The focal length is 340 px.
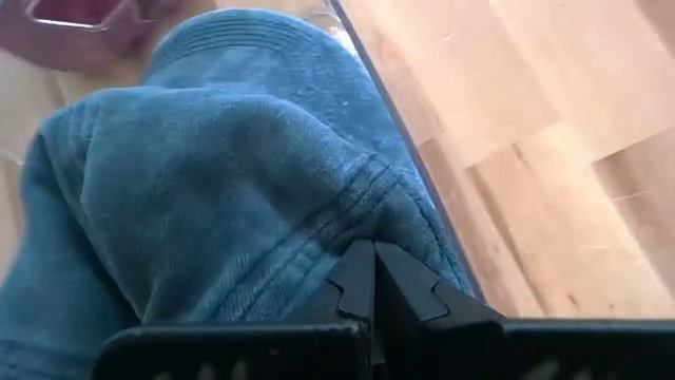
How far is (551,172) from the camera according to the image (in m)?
0.152

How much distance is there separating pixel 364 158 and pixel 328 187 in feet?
0.053

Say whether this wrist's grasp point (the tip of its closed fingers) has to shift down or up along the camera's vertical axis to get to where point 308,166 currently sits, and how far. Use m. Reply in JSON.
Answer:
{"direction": "up", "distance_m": 0.026}

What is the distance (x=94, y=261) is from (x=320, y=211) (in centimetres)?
8.6

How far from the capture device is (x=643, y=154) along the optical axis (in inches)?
5.49

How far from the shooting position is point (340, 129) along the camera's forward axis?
12.2 centimetres

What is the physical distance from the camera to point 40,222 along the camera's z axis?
12.1cm

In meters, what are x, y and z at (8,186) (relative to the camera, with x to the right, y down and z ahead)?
(-0.318, -0.006, 0.320)

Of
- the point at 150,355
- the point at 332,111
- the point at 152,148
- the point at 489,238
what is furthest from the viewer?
the point at 489,238

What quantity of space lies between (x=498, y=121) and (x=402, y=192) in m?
0.082

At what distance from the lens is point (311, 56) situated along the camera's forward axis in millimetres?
131

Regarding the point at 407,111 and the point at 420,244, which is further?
the point at 407,111

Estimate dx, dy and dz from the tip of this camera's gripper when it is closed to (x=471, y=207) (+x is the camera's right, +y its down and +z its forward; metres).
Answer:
(0.052, -0.011, 0.056)

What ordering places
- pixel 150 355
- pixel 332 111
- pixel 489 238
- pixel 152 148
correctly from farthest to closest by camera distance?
pixel 489 238 → pixel 332 111 → pixel 152 148 → pixel 150 355

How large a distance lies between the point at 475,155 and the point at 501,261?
0.052 m

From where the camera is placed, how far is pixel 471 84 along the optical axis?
0.539 ft

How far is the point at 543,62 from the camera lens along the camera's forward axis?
152 millimetres

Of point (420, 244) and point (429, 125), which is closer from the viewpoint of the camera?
point (420, 244)

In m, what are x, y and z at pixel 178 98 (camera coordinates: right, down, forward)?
(-0.053, -0.030, 0.107)

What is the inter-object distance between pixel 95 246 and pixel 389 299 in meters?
0.103

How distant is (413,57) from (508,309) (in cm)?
13.2

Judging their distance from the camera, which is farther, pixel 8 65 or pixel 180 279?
pixel 8 65

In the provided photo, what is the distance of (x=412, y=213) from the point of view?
0.355 feet

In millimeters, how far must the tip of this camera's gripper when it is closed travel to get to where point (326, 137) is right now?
39

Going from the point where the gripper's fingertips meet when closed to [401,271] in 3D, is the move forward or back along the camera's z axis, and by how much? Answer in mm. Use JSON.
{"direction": "back", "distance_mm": 31}

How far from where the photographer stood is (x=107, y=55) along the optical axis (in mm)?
252

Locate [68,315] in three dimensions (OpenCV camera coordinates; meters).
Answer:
(-0.096, 0.043, 0.117)
